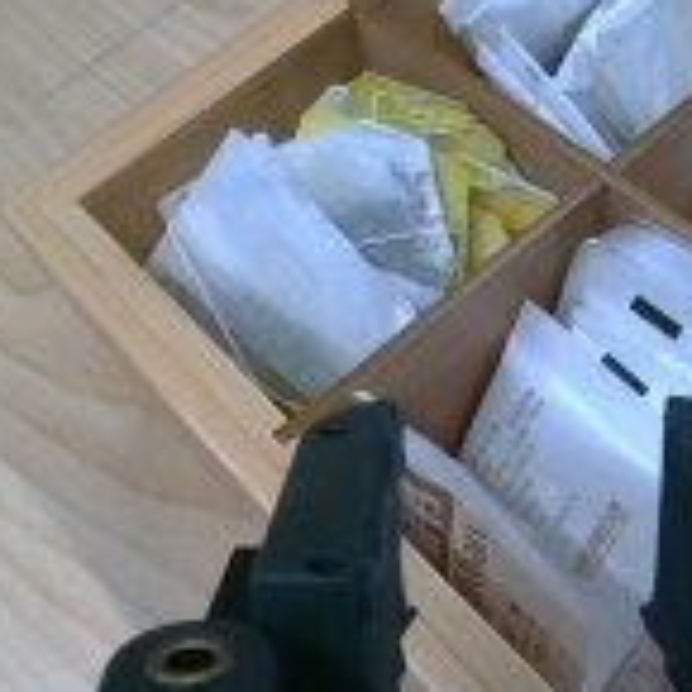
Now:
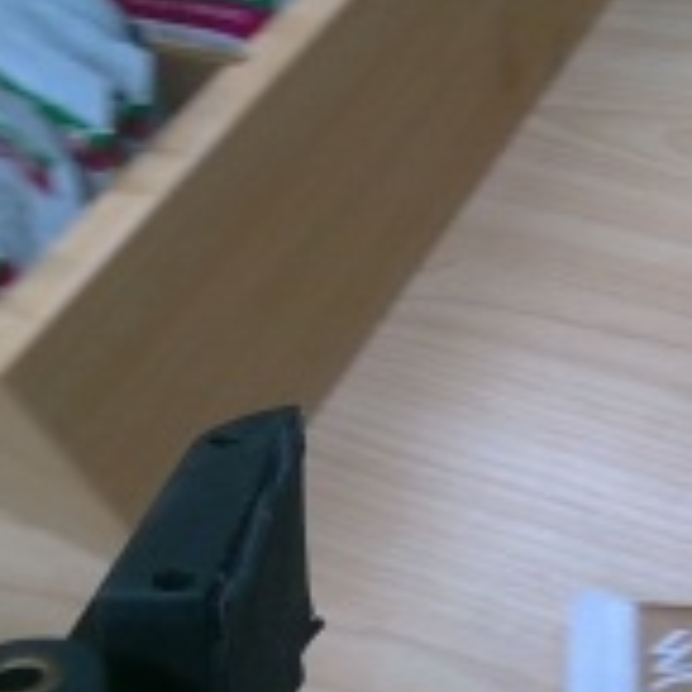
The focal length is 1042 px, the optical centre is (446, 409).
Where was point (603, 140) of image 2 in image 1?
out of view
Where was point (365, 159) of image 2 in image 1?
out of view
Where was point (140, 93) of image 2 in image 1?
out of view
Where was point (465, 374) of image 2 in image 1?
out of view
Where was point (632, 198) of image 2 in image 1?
out of view
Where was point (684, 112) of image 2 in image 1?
out of view
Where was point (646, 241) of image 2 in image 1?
out of view
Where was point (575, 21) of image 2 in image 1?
out of view
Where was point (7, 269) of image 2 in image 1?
out of view
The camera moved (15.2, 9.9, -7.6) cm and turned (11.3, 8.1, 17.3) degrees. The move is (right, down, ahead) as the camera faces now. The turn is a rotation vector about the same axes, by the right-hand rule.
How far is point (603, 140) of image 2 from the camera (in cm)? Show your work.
Same point in image 1: out of view, so can't triangulate
Depth ≈ 27.8 cm
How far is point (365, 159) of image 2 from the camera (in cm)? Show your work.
Same point in image 1: out of view, so can't triangulate
Depth ≈ 22.8 cm
